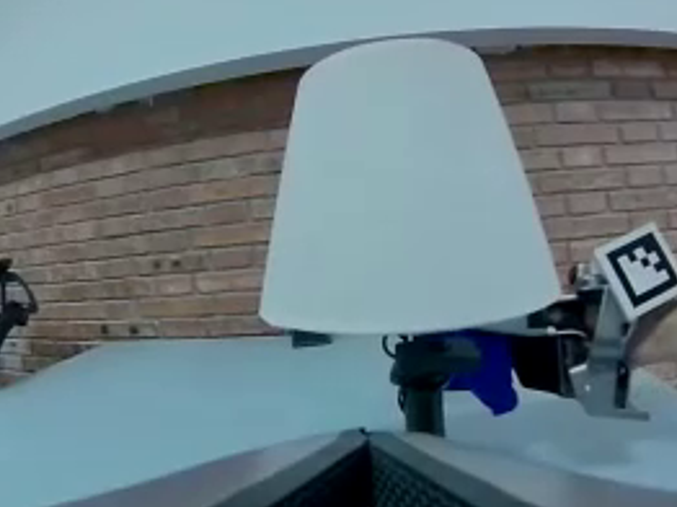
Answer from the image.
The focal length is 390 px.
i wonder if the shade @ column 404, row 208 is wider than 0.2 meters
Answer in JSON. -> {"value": false}
